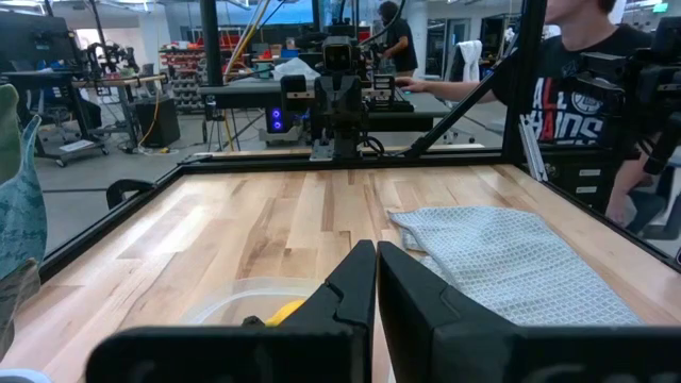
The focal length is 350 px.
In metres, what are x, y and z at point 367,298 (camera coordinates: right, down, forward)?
(0.005, 0.021, 0.067)

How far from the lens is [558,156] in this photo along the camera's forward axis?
81.7cm

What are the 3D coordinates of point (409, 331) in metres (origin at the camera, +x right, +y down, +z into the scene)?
(0.013, 0.028, 0.069)

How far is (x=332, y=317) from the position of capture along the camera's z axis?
6.0 cm

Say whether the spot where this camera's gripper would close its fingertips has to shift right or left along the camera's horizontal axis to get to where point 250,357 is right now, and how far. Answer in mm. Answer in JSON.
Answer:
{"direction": "left", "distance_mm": 20}

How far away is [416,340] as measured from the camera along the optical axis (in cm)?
6.5

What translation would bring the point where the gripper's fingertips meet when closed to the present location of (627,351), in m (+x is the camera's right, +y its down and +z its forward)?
(0.019, -0.003, -0.075)

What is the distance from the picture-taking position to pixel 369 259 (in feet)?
0.291

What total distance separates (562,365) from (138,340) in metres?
0.044

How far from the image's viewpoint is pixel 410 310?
6.8 centimetres

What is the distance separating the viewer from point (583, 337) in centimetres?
3.4

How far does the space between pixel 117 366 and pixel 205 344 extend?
10 millimetres

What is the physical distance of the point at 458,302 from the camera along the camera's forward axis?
6.5cm

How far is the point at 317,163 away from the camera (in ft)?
2.642

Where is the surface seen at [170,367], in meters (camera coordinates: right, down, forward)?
(-0.018, 0.018, 0.036)

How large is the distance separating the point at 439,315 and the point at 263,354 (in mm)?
36

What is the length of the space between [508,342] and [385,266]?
5.1cm

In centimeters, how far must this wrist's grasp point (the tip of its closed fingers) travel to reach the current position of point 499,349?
7.3

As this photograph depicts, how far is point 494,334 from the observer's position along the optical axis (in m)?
0.038
